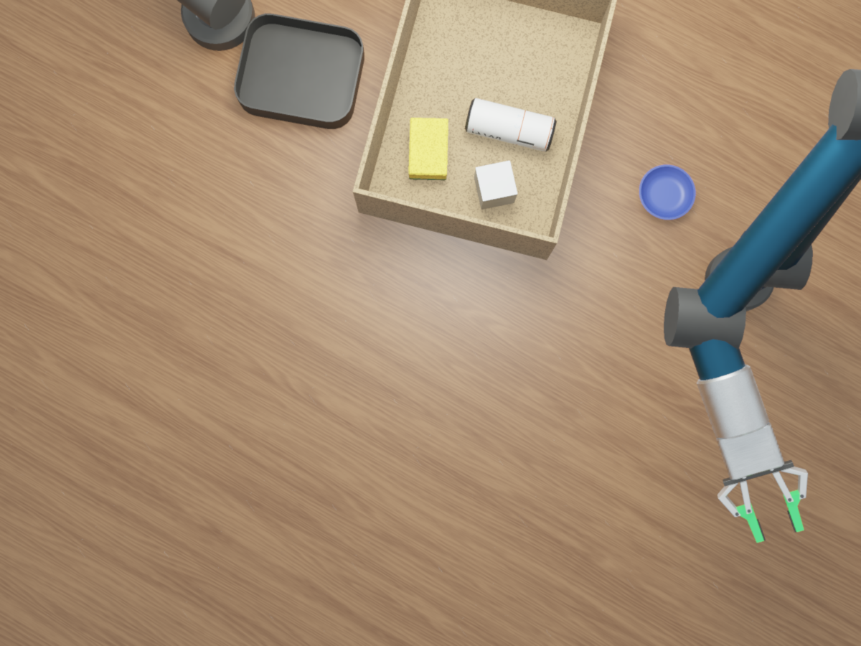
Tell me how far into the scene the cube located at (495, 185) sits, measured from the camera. Around 1.46 metres
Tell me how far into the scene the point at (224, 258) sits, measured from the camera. Around 1.50 metres
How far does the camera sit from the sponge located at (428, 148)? Around 1.49 metres
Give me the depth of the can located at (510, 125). Around 1.47 metres
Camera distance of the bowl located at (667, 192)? Around 1.51 metres
